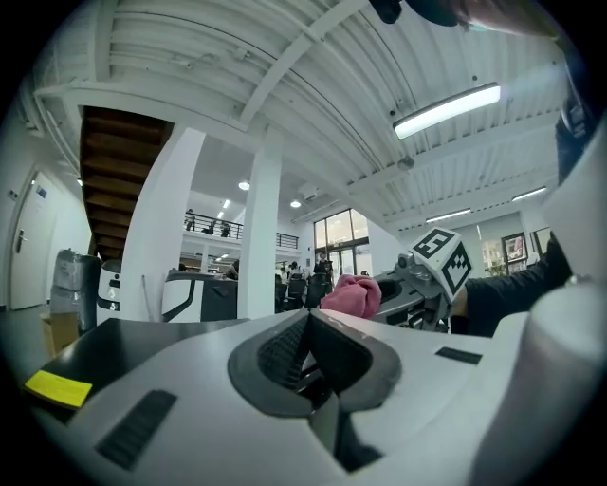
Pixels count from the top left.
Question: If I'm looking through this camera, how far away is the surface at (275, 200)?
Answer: I'd estimate 1.21m.

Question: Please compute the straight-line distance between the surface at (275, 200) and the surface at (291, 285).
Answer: I get 2.42m.

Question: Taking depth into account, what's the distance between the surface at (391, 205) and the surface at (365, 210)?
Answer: I get 0.83m.

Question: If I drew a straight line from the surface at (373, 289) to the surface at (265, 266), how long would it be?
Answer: 0.95m

